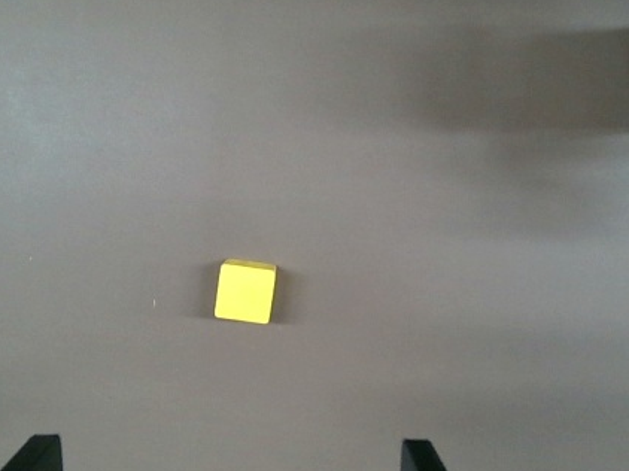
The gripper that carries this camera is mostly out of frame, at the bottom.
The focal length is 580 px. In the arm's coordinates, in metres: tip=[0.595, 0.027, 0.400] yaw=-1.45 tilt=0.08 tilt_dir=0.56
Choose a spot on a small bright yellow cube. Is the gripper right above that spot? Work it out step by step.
Small bright yellow cube: pixel (246, 282)
Spot straight below the gripper: (272, 291)
Gap right in the picture ≈ -0.023 m
Gap up in the picture ≈ 0.009 m
Picture right, in the arm's axes = (cos(yaw), sin(yaw)) = (cos(-1.45), sin(-1.45)) = (0.121, -0.993)
Picture up, in the arm's axes = (-sin(yaw), cos(yaw)) = (0.993, 0.121)
Move = gap right × picture right + gap up × picture up = -0.023 × (0.121, -0.993) + 0.009 × (0.993, 0.121) = (0.006, 0.024) m
Goal = tip + move = (0.595, 0.027) + (0.006, 0.024) = (0.601, 0.051) m
Length of the move = √(0.006² + 0.024²) = 0.025 m
Lined up (within 0.02 m)? 0.025 ≥ 0.02, so no
